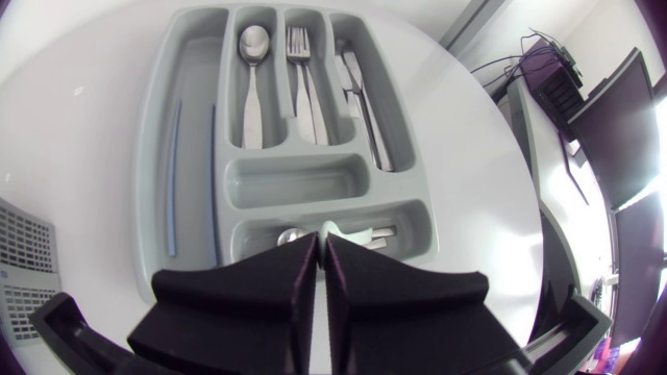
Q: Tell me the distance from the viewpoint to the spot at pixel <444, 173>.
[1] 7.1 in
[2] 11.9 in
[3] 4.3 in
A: 2
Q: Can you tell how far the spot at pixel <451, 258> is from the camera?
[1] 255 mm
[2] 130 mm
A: 1
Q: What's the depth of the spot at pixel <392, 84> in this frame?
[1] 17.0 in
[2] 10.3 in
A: 2
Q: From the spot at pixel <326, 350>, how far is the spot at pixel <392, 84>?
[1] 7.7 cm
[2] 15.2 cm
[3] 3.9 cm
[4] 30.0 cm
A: 4
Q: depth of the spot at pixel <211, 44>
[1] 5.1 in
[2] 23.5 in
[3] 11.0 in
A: 3
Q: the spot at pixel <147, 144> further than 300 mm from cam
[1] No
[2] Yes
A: 1
